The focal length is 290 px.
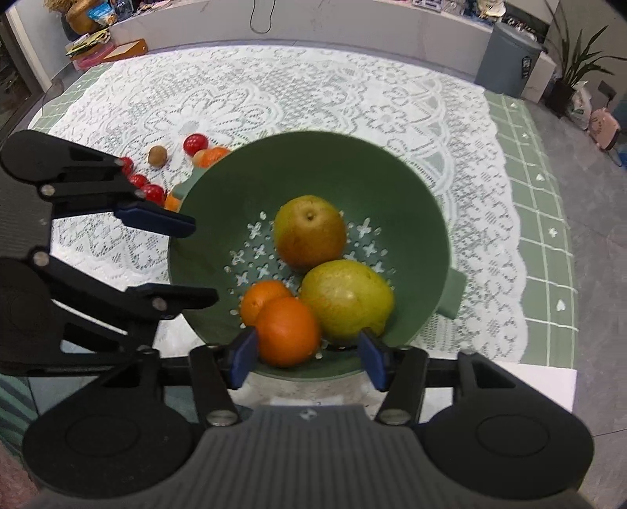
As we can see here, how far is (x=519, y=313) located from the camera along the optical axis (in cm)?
24.3

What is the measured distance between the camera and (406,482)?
0.035 meters

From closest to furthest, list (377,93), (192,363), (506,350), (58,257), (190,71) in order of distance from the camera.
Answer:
(192,363) → (506,350) → (58,257) → (377,93) → (190,71)

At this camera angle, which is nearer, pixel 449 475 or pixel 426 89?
pixel 449 475

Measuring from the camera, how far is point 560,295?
24.8 cm

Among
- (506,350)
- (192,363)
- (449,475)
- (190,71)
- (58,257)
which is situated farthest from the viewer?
(190,71)

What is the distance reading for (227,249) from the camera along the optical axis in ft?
0.852

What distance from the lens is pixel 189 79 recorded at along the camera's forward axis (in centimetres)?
43.0

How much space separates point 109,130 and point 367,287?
1.615 ft

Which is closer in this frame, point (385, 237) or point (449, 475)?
point (449, 475)

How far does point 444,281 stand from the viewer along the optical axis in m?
0.174

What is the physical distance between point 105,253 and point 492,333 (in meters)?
0.422

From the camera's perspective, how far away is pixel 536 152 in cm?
34.6

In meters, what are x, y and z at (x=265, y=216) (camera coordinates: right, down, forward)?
(-0.042, -0.046, 0.284)

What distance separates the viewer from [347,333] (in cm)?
19.3

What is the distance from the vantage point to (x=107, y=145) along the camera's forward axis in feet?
1.196

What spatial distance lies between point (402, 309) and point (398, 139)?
24.0 cm

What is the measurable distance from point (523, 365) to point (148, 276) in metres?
0.390

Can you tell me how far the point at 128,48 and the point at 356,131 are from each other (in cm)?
197.8

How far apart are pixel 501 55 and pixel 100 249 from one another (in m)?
1.538

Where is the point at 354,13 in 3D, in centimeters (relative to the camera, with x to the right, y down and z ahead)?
(22.7, -123.9, 105.2)

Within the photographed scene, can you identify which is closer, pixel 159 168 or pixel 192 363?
pixel 192 363

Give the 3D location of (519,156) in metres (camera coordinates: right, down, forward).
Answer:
(0.318, -0.161, 0.338)
